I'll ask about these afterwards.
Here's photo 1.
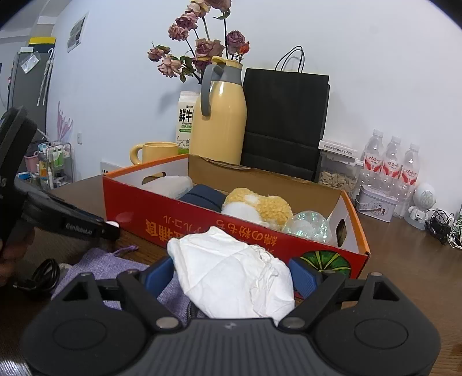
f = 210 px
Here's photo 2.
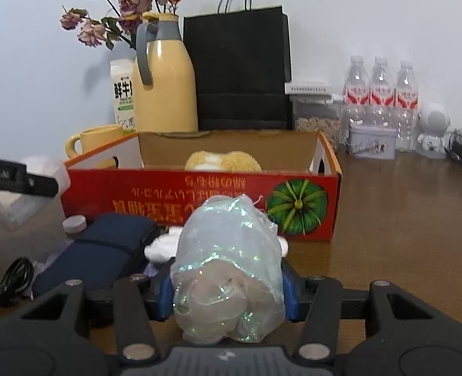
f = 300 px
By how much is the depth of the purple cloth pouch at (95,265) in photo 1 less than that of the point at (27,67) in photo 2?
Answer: 78.6 cm
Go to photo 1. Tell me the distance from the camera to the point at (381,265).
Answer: 26.9 cm
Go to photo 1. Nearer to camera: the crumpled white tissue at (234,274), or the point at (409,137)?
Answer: the crumpled white tissue at (234,274)
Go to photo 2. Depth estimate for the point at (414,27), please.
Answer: 56.1 cm
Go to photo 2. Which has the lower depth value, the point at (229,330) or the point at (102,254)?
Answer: the point at (229,330)
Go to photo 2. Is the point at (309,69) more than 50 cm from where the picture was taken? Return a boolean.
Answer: true
